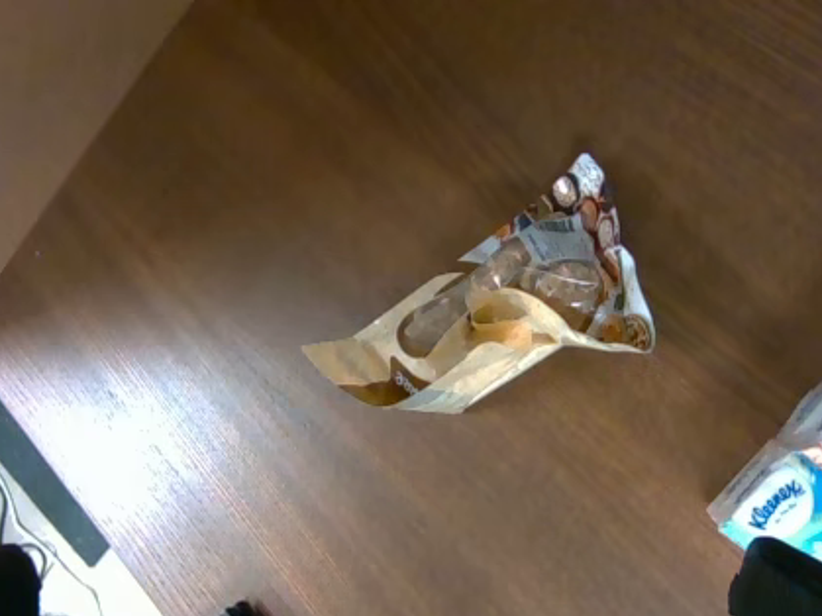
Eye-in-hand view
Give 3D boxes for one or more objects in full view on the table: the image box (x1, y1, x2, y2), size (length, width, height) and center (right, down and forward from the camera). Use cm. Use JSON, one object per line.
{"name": "crumpled snack wrapper", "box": [302, 155, 655, 414], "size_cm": [20.6, 11.5, 7.6], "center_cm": [4.6, 1.1, 37.5]}

